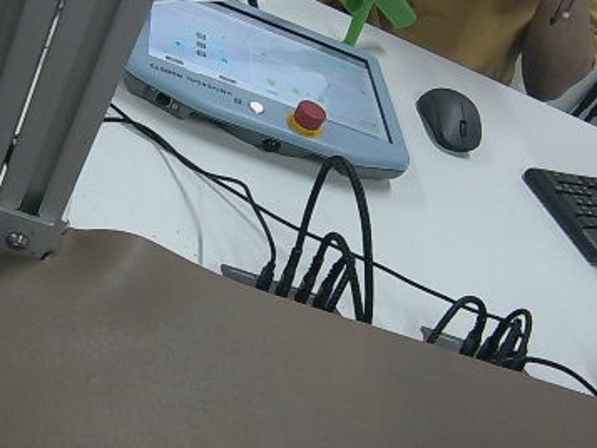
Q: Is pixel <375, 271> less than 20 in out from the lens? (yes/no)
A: No
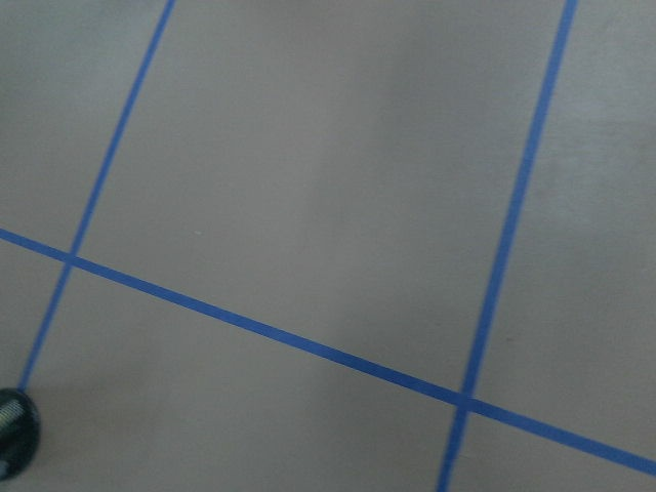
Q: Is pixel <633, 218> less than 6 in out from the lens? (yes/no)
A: No
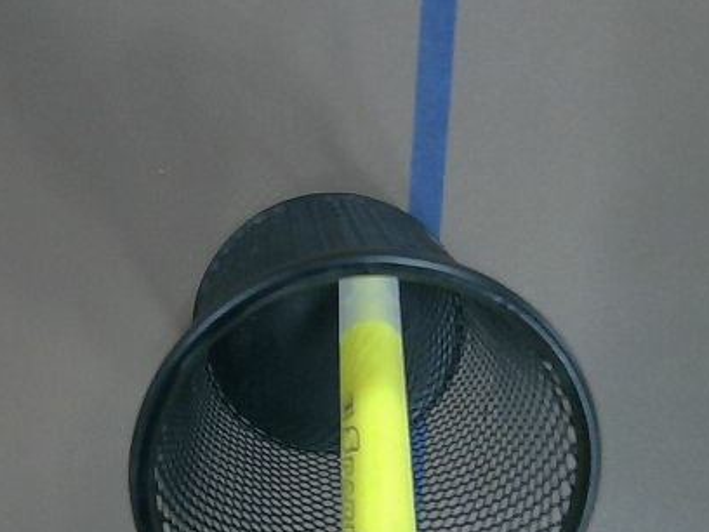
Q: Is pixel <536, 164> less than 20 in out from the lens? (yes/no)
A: Yes
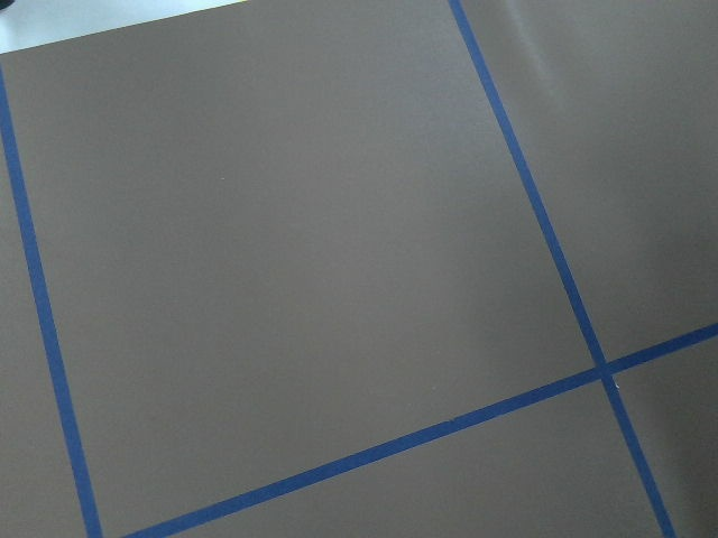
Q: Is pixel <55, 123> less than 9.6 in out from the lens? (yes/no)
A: No
